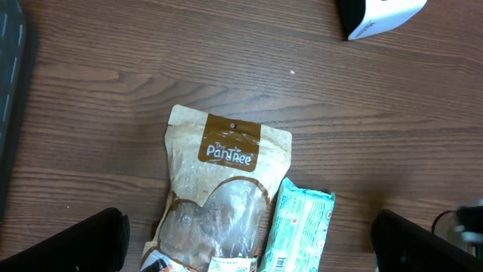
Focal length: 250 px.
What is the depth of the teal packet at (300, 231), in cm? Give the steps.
Real span ≈ 7.2 cm
Endpoints: (272, 224), (325, 238)
Span in pixels = √((325 - 272)² + (238 - 224)²) = 55 px
Distance from the camera = focal length × real span / span in pixels = 250 × 7.2 / 55 = 32.7 cm
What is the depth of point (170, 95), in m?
0.303
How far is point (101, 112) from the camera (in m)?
0.290
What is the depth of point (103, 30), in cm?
29.1
